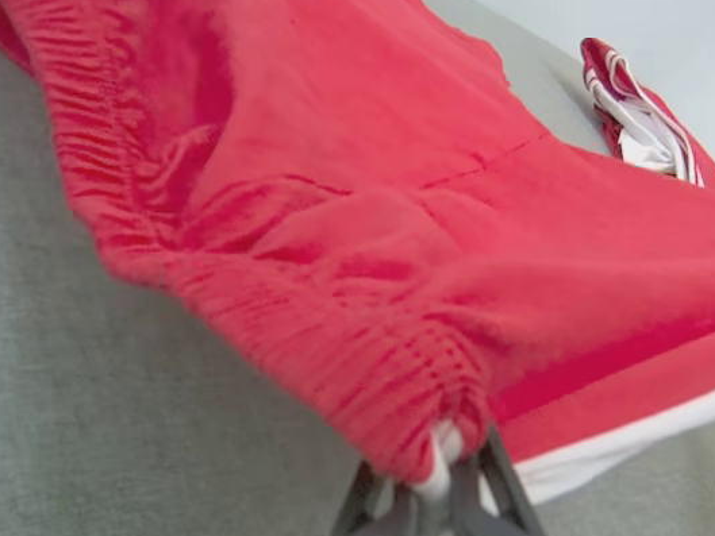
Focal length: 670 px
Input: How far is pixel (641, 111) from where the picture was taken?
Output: approx. 50.3 cm
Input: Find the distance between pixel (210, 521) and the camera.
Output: approx. 14.9 cm
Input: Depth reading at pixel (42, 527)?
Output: approx. 13.0 cm
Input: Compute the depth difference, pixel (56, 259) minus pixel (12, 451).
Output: approx. 2.9 cm
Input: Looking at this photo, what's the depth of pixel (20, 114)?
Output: approx. 18.4 cm
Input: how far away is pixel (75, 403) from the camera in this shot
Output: approx. 14.7 cm
